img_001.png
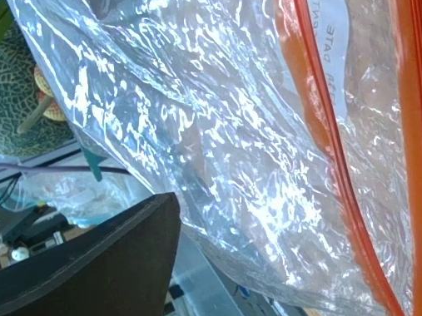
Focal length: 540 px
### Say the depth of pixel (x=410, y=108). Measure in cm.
14.6 centimeters from the camera.

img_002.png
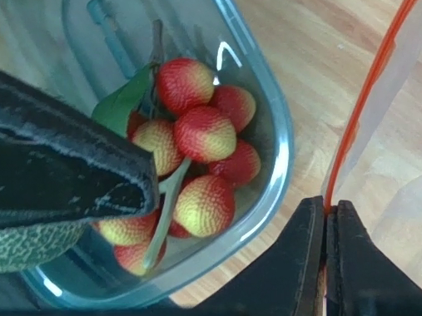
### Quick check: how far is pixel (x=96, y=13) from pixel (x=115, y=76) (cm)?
About 5.5 centimeters apart.

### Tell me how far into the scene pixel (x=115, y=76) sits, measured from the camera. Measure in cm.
Close to 46.9 centimeters.

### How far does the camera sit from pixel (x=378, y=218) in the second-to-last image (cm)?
18.9 centimeters from the camera.

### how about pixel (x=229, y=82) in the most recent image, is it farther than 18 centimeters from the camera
Yes.

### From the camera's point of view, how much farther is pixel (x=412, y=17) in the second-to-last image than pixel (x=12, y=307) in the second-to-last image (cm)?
4.7 centimeters.

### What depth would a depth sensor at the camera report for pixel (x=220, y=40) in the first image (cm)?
Close to 22.6 centimeters.

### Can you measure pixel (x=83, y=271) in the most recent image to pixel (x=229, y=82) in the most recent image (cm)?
My estimate is 18.4 centimeters.

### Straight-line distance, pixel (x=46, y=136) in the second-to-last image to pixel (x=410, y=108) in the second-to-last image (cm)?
roughly 41.1 centimeters

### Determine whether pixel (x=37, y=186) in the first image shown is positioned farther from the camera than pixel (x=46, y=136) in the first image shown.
Yes.

